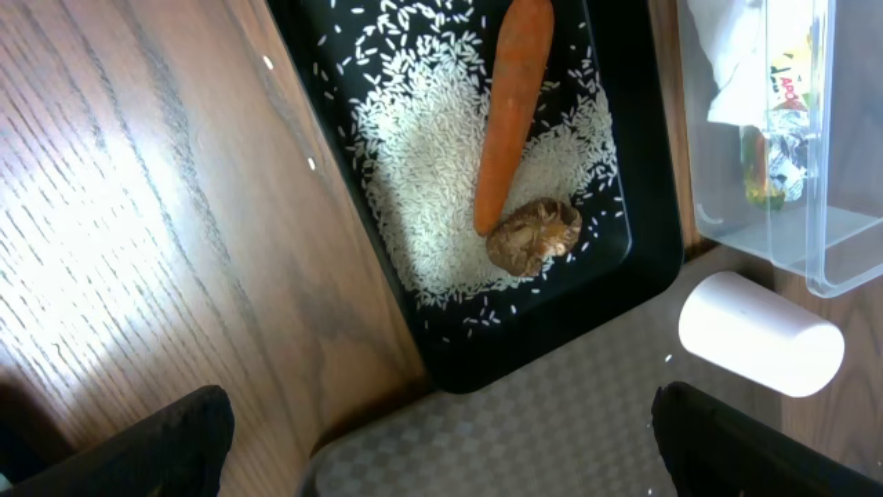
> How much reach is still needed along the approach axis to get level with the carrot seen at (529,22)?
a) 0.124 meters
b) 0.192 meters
b) 0.192 meters
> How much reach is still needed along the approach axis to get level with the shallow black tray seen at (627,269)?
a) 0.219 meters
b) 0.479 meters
a) 0.219 meters
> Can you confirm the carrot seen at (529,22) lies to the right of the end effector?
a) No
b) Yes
b) Yes
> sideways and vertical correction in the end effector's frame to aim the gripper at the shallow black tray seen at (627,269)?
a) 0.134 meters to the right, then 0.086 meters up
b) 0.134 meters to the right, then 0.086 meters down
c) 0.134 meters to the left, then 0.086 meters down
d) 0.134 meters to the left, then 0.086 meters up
b) 0.134 meters to the right, then 0.086 meters down
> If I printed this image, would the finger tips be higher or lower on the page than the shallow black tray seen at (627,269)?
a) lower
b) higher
a) lower
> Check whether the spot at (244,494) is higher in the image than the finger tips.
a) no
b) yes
a) no
